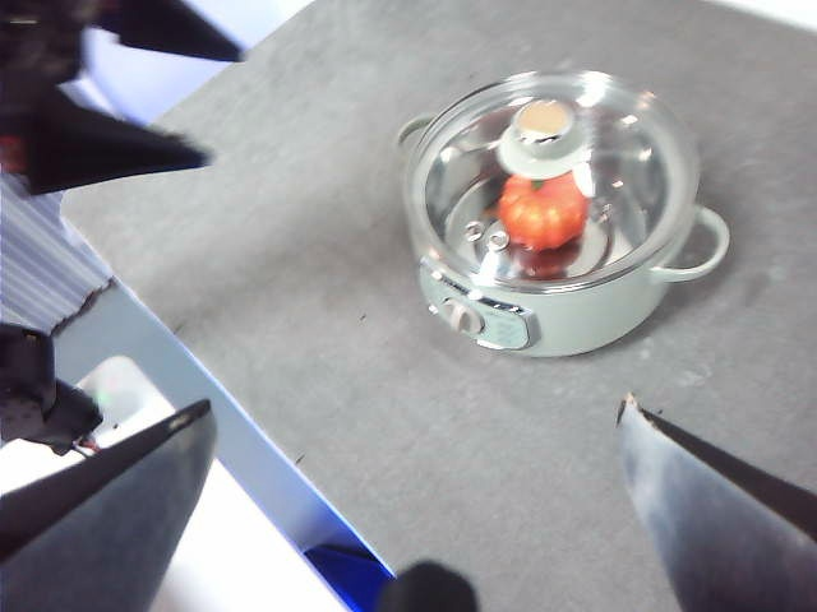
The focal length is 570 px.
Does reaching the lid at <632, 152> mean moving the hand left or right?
Right!
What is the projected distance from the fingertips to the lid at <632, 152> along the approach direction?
Close to 15.9 in.
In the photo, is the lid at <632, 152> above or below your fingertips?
The lid at <632, 152> appears above the fingertips in the photo.
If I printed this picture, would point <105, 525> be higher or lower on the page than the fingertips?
In the picture, point <105, 525> appears lower than the fingertips.
